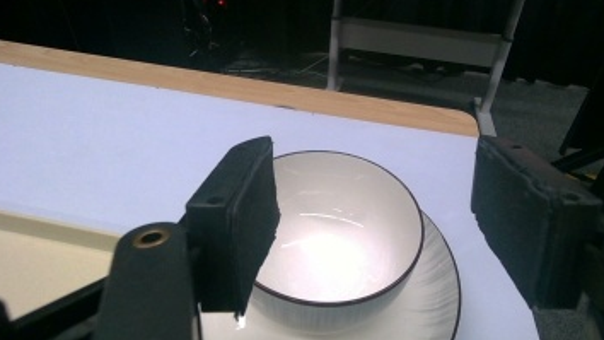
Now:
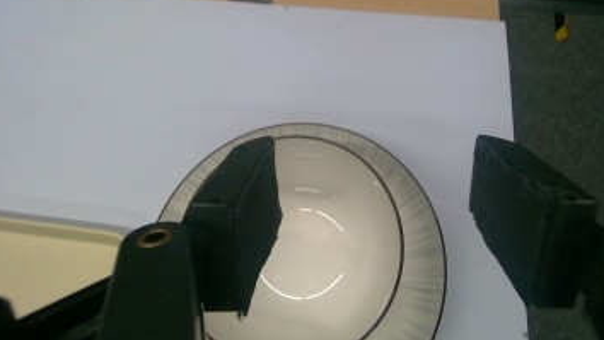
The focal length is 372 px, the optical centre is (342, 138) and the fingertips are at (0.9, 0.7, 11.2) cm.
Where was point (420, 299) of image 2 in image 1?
[436, 317]
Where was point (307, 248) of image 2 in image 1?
[324, 265]
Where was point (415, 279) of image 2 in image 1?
[429, 300]
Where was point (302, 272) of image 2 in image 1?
[317, 286]
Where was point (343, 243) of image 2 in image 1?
[359, 263]
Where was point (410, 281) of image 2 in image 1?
[424, 302]
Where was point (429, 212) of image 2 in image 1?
[439, 241]
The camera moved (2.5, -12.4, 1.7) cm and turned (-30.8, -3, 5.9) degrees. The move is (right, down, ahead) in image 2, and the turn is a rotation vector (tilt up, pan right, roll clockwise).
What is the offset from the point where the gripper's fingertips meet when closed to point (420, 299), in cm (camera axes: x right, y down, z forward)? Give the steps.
In image 1: (436, 317)
Lens distortion: small
Without the rotation = (436, 317) rotated by (30.8, 3, -5.9) degrees = (455, 95)
Parallax in y = 95 - 299 = -204 px
Pixels from centre = 95 - 138 = -43 px
Depth = (focal length * move down - pixels from centre * move ahead) / parallax = (372 * (-12.4) - (-43) * 1.7) / (-204) = (-4612.8 - (-73.1)) / (-204) = -4539.7 / (-204) = 22.3 cm
Right of the camera = (x - centre x) * depth / focal length = (420 - 342) * 22.3 / 372 = 4.7 cm
Down from the camera = (y - centre y) * depth / focal length = (299 - 138) * 22.3 / 372 = 9.7 cm
Offset = (right, down, depth) - fingertips = (4.7, 9.7, 22.3) - (0.9, 0.7, 11.2) = (3.8, 9.0, 11.1) cm
Would closing now pinch that exact spot? no
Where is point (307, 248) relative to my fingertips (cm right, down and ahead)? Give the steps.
In image 1: (324, 265)
Lens distortion: small
Without the rotation = (324, 265) rotated by (30.8, 3, -5.9) degrees = (347, 60)
Parallax in y = 60 - 248 = -188 px
Pixels from centre = 60 - 138 = -78 px
Depth = (focal length * move down - pixels from centre * move ahead) / parallax = (372 * (-12.4) - (-78) * 1.7) / (-188) = (-4612.8 - (-132.6)) / (-188) = -4480.2 / (-188) = 23.8 cm
Right of the camera = (x - centre x) * depth / focal length = (307 - 342) * 23.8 / 372 = -2.2 cm
Down from the camera = (y - centre y) * depth / focal length = (248 - 138) * 23.8 / 372 = 7.0 cm
Offset = (right, down, depth) - fingertips = (-2.2, 7.0, 23.8) - (0.9, 0.7, 11.2) = (-3.1, 6.3, 12.6) cm
Would closing now pinch that exact spot? no
